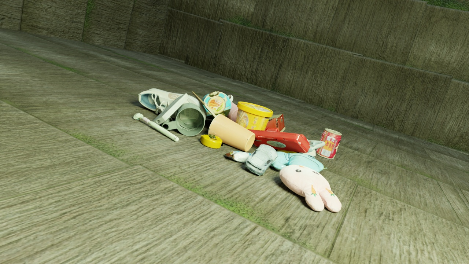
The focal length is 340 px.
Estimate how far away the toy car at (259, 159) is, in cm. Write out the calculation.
Edges: (271, 146), (250, 171)
Real size: about 8.1 cm
Apparent size = sqrt((271 - 250)^2 + (171 - 146)^2) = 33 px
Distance from the camera = focal length * real size / apparent size = 340 * 8.1 / 33 = 83.5 cm
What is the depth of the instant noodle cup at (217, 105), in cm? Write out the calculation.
Edges: (202, 98), (232, 98)
Real size: about 11.9 cm
Apparent size = 232 - 202 = 30 px
Distance from the camera = focal length * real size / apparent size = 340 * 11.9 / 30 = 134.9 cm
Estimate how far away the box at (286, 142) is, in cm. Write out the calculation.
Edges: (255, 137), (323, 145)
Real size: about 20.4 cm
Apparent size = sqrt((323 - 255)^2 + (145 - 137)^2) = 68 px
Distance from the camera = focal length * real size / apparent size = 340 * 20.4 / 68 = 102.0 cm
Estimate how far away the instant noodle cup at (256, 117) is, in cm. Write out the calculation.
Edges: (236, 115), (272, 115)
Real size: about 11.7 cm
Apparent size = 272 - 236 = 36 px
Distance from the camera = focal length * real size / apparent size = 340 * 11.7 / 36 = 110.5 cm
